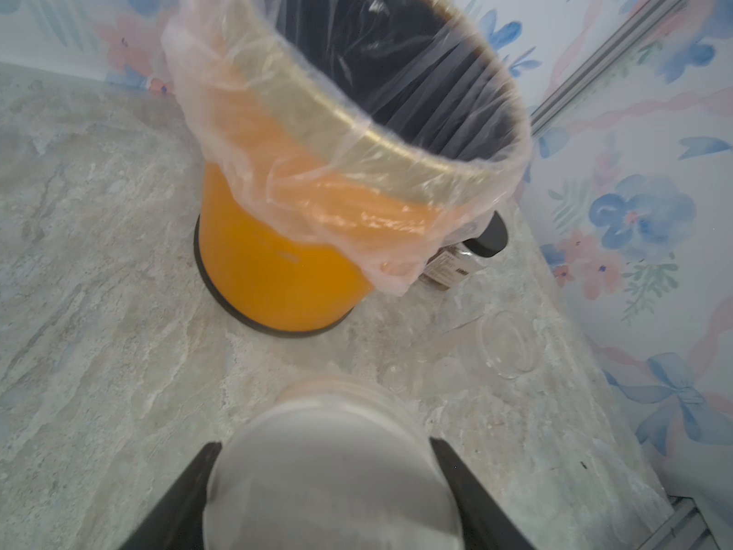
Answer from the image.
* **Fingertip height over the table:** 9.8 in
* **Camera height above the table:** 13.7 in
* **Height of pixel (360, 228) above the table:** 8.8 in
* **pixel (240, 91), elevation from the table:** 9.8 in
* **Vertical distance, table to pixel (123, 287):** 0.0 in
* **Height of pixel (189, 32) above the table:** 9.8 in
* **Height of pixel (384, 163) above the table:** 10.1 in
